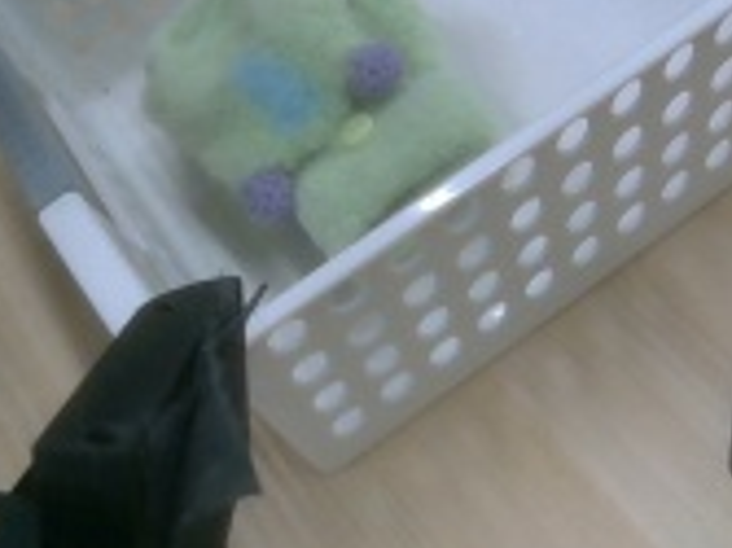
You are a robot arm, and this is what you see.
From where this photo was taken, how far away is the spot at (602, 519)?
23 cm
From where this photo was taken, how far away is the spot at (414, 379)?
24 cm
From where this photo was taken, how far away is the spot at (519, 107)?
31 cm
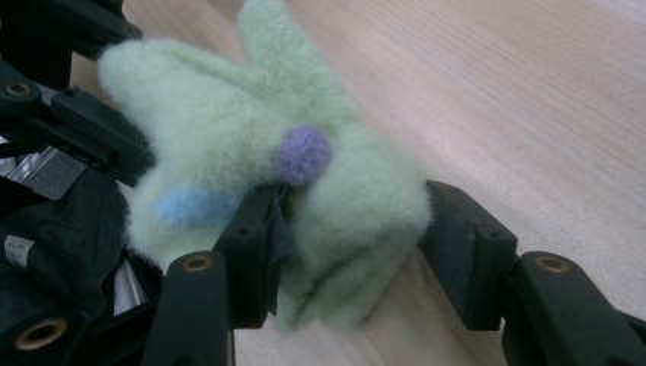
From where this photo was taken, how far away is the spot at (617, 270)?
9 cm
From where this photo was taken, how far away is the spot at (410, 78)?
13 cm
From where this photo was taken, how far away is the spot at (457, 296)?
7 cm
